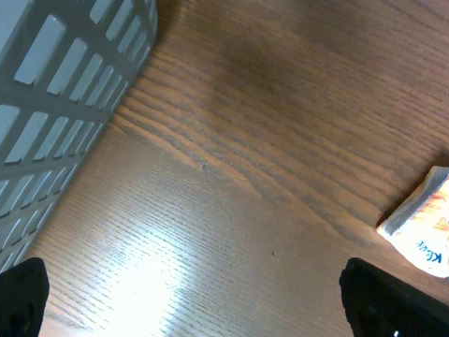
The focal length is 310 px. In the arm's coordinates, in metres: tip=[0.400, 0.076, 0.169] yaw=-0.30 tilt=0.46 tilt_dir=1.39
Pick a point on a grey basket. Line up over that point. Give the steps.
Grey basket: at (15, 69)
Spot straight below the gripper: (201, 206)
Gap right in the picture ~ -0.068 m
Gap up in the picture ~ 0.071 m
Picture right, in the arm's axes = (cos(yaw), sin(yaw)) = (cos(-0.30), sin(-0.30)) = (0.955, -0.296)
Picture up, in the arm's axes = (-sin(yaw), cos(yaw)) = (0.296, 0.955)
Move = gap right * picture right + gap up * picture up = -0.068 * (0.955, -0.296) + 0.071 * (0.296, 0.955) = (-0.044, 0.088) m
Target = tip + move = (0.400, 0.076) + (-0.044, 0.088) = (0.356, 0.164) m
Length of the move = sqrt((-0.044)**2 + 0.088**2) = 0.098 m
Lined up before the move (within 0.02 m)? 0.098 >= 0.02, so no
